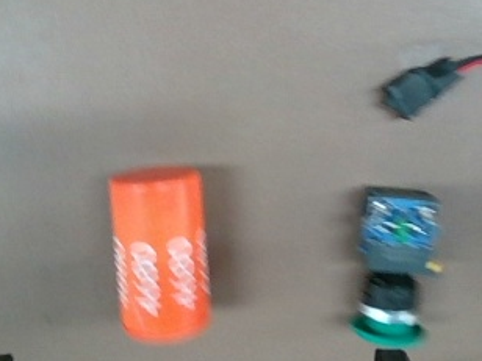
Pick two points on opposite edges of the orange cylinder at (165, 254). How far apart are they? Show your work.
Physical span ≈ 4.5 cm
Endpoints: (114, 258), (205, 251)
Apparent span = √((205 - 114)² + (258 - 251)²) = 91 px
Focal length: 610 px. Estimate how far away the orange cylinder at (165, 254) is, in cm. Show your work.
Distance = focal length × physical span / apparent span = 610 × 4.5 / 91 = 30.2 cm
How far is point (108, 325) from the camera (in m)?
0.348
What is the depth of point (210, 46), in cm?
32.2
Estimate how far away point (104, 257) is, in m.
0.343
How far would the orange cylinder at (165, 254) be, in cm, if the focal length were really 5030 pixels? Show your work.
Distance = focal length × physical span / apparent span = 5030 × 4.5 / 91 = 248.7 cm
